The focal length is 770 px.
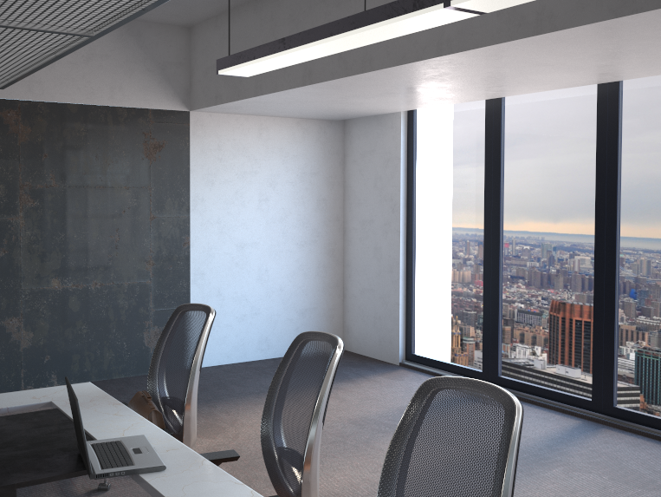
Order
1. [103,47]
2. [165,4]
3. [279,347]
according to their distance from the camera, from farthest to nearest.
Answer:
[279,347] > [103,47] > [165,4]

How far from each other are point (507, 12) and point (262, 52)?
52.5 inches

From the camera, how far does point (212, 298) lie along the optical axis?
7698mm

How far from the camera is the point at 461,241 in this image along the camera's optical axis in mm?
7218

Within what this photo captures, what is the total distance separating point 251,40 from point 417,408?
4.67m

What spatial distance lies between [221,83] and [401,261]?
2.53 metres

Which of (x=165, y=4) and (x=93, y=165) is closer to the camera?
(x=165, y=4)

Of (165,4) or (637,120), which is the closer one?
(637,120)

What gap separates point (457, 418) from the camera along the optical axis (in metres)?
2.26

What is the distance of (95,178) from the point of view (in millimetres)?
6939

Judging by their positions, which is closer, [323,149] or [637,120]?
[637,120]

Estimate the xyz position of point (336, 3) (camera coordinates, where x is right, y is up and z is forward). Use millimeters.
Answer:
(43, 1732, 5384)

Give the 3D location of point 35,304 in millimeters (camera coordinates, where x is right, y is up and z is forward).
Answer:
(-2609, -498, 6695)

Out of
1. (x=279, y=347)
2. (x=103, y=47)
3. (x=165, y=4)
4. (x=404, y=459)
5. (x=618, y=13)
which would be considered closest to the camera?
(x=404, y=459)

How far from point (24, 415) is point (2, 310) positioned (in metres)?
3.52

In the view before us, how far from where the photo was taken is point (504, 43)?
4.18m

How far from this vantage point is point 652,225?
18.5 ft

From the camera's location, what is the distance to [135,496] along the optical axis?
2472mm

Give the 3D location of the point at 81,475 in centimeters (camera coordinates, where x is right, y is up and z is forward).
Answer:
(-86, -78, 264)

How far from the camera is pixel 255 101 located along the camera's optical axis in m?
6.64

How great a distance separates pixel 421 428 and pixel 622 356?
13.2 feet

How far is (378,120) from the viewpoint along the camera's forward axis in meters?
8.01

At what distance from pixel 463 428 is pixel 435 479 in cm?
17
